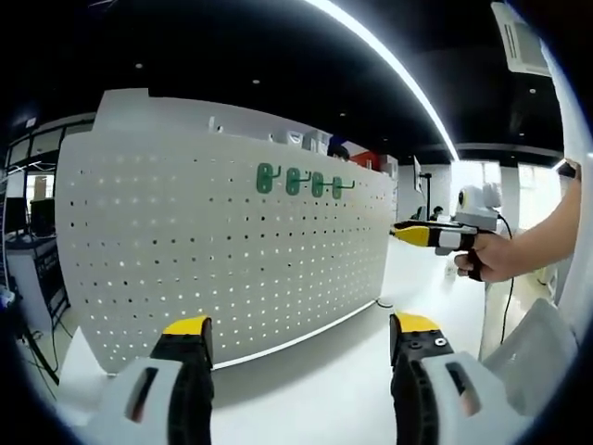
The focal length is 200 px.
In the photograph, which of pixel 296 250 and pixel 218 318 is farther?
pixel 296 250

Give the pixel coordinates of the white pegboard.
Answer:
[222,260]

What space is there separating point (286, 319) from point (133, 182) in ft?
1.09

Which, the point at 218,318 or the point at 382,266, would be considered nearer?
the point at 218,318

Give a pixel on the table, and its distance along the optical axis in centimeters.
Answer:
(315, 381), 24.9 centimeters

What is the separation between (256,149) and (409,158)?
5685mm

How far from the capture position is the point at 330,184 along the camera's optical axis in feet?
1.18

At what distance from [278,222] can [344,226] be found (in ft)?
0.52

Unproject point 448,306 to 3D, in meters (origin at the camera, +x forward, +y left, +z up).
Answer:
(0.446, -0.470, -0.251)

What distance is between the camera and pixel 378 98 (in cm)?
249.7

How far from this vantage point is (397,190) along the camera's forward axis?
4659mm

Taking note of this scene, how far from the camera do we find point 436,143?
3650mm

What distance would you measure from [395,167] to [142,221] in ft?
17.72

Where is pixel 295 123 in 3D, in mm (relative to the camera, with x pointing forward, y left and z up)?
(3227, 84, 1875)

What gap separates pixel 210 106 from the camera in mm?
2283

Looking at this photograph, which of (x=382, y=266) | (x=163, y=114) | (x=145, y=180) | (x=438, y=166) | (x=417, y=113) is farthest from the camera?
(x=438, y=166)

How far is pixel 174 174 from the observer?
0.20 metres

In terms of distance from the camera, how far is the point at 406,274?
0.77m

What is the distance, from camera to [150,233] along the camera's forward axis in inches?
7.45
